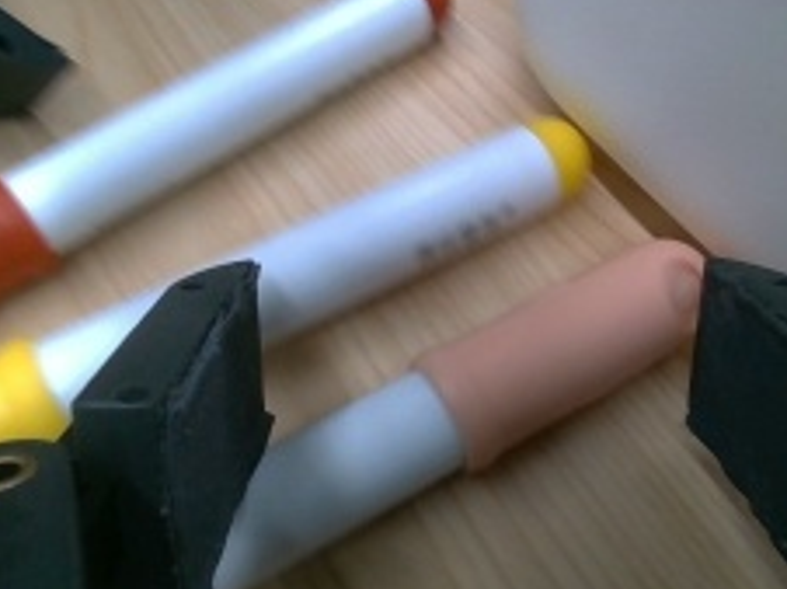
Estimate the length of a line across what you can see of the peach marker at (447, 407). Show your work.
True size ≈ 1.7 cm
Edges: (422, 359), (479, 467)
Size in pixels = √((479 - 422)² + (467 - 359)²) = 122 px
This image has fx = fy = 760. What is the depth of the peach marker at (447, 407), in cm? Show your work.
Distance = focal length · true size / size in pixels = 760 · 1.7 / 122 = 10.6 cm
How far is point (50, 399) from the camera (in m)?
0.10
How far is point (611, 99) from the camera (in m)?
0.12
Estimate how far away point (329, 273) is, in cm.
10.9
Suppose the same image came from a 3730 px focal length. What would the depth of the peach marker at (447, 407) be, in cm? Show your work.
Distance = focal length · true size / size in pixels = 3730 · 1.7 / 122 = 52.0 cm
